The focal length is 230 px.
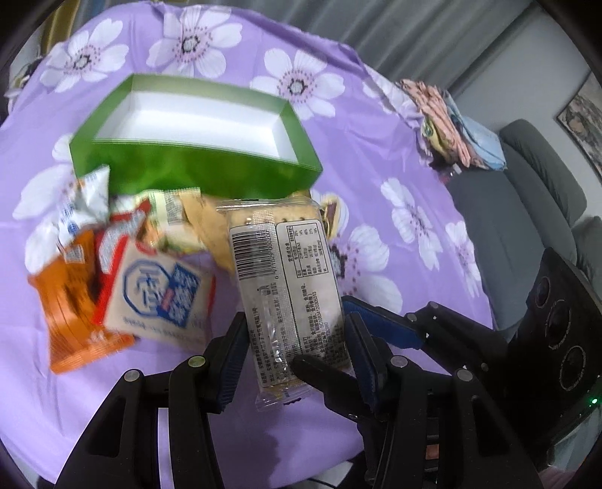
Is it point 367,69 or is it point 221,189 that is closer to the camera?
point 221,189

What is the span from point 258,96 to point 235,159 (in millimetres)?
203

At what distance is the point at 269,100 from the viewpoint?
1.047 ft

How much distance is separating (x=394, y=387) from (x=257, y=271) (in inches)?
3.23

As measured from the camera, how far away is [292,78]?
1.506 ft

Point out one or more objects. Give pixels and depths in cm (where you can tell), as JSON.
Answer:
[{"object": "green box", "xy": [187, 176], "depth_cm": 19.8}, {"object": "yellow pack", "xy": [211, 229], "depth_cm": 17.5}, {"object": "orange pack", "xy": [67, 312]}, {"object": "purple flowered tablecloth", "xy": [376, 158], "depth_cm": 53.6}, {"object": "grey sofa", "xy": [527, 210]}]

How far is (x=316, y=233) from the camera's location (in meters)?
0.131

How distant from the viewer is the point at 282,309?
11.4 centimetres

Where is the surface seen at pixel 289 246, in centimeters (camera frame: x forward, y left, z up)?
(12.4, 0.5, 0.6)

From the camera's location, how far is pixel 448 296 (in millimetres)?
402

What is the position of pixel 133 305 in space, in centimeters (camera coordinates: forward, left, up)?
(12.2, 10.8, -3.2)

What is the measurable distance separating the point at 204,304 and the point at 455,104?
95.2 centimetres

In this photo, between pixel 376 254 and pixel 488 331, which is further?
pixel 376 254

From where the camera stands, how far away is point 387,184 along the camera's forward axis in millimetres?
472

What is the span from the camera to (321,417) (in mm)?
169

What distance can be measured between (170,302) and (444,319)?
0.623 feet

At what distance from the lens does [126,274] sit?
0.411ft
